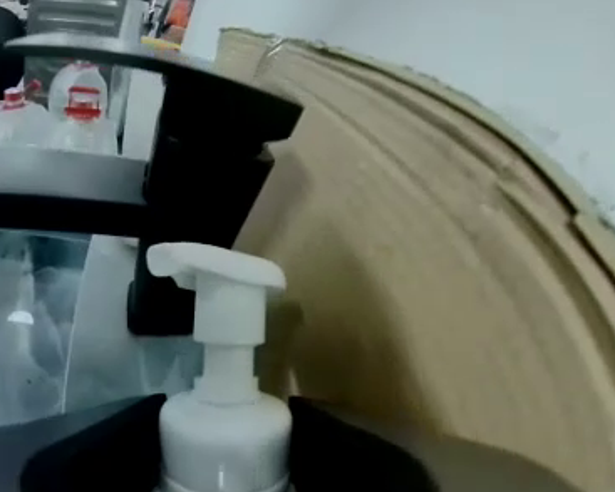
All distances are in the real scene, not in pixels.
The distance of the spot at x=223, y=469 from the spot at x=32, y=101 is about 120.6 cm.
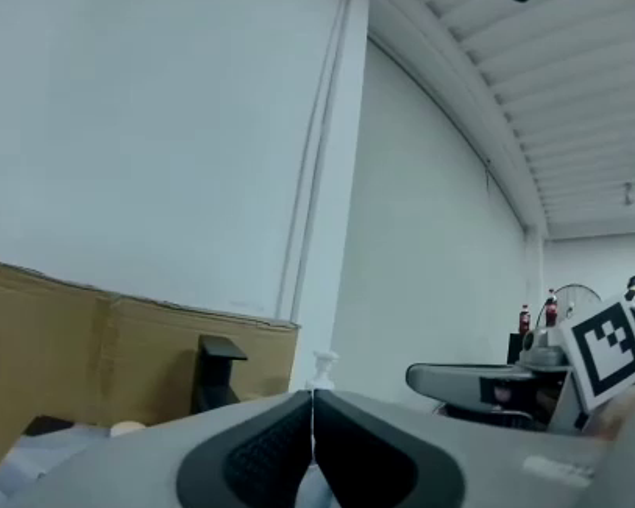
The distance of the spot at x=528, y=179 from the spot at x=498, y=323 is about 186.1 cm.
